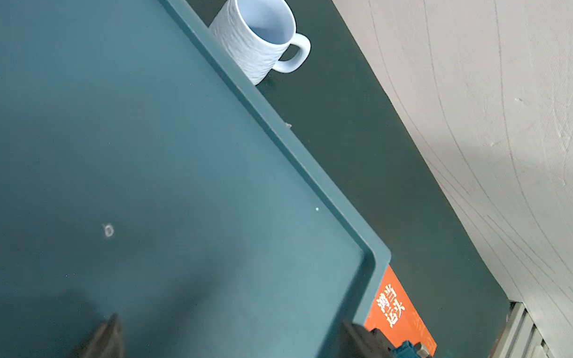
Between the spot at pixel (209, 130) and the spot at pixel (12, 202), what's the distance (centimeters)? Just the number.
7.4
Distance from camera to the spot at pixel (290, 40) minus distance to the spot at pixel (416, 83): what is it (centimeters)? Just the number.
-26.8
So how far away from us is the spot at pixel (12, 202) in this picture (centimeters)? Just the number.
8.5
